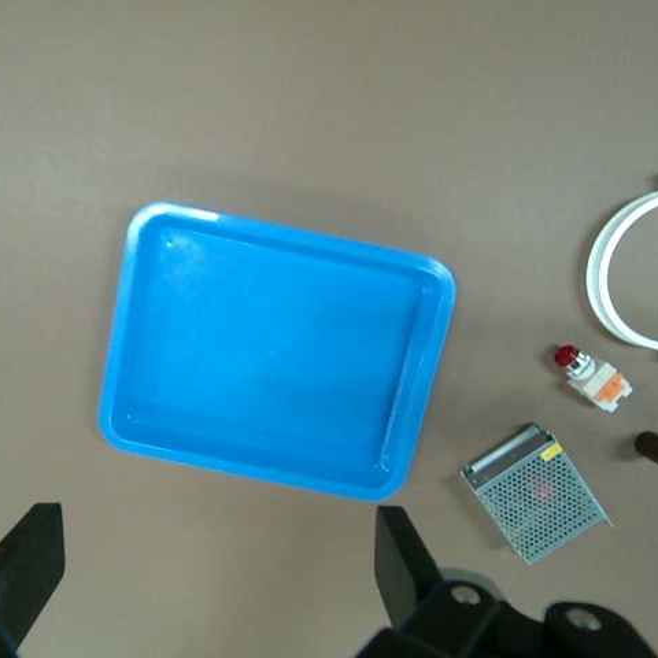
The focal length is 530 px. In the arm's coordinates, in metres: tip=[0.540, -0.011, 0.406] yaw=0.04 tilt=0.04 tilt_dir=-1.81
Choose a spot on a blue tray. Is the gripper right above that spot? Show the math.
Blue tray: pixel (273, 355)
Going straight down, the gripper lands at: (247, 342)
Offset right in the picture ≈ 0.027 m
Offset up in the picture ≈ -0.014 m
Picture right, in the arm's axes = (cos(yaw), sin(yaw)) = (cos(0.04), sin(0.04)) = (0.999, 0.040)
Picture up, in the arm's axes = (-sin(yaw), cos(yaw)) = (-0.040, 0.999)
Move = offset right · picture right + offset up · picture up = 0.027 · (0.999, 0.040) + (-0.014) · (-0.040, 0.999) = (0.028, -0.013) m
Goal = tip + move = (0.540, -0.011) + (0.028, -0.013) = (0.568, -0.024) m
Length of the move = √(0.028² + (-0.013)²) = 0.031 m
Lined up (within 0.02 m)? 0.031 ≥ 0.02, so no
